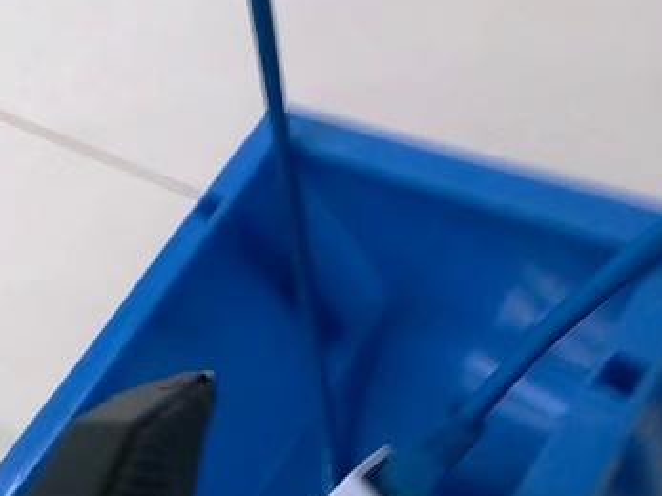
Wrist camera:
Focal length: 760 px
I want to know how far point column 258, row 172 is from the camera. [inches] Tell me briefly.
Roughly 7.7in.
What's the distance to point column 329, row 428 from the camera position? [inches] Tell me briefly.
8.6in from the camera.
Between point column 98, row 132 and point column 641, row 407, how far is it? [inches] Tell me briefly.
About 13.3in apart.
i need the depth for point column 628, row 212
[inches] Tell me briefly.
I'd estimate 5.7in.
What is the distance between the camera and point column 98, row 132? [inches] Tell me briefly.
15.8in.
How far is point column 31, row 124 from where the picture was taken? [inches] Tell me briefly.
Its depth is about 17.1in.
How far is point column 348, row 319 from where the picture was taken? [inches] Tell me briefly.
Approximately 8.9in.
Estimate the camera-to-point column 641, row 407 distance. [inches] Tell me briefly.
I'd say 4.8in.
